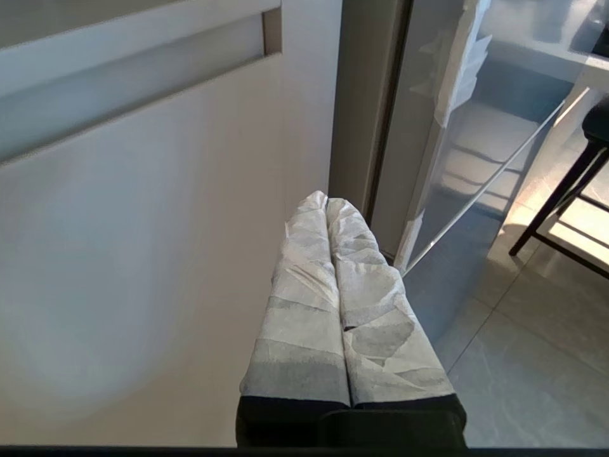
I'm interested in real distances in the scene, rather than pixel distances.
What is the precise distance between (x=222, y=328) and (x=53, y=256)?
210 millimetres

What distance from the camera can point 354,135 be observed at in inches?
16.59

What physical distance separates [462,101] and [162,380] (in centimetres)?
36.2

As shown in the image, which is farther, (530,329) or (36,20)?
(530,329)

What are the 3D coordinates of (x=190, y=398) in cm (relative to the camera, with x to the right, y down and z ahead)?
(-12.2, 18.2, 43.3)

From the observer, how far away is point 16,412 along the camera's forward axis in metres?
0.262

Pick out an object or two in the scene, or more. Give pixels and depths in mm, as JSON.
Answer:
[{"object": "white cabinet", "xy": [74, 254], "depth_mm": 238}]

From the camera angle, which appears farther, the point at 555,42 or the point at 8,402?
the point at 555,42

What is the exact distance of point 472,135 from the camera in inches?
16.94

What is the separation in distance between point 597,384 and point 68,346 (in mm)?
1441

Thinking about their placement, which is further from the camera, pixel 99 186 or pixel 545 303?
pixel 545 303

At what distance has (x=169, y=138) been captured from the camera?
0.249 m

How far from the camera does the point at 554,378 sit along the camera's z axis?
1233mm

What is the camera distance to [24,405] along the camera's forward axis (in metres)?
0.264

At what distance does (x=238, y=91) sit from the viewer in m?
0.272

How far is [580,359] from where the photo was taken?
127.6 centimetres

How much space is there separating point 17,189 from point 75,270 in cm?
6.5

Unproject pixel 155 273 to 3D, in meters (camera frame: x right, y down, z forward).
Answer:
(-0.110, 0.033, 0.297)
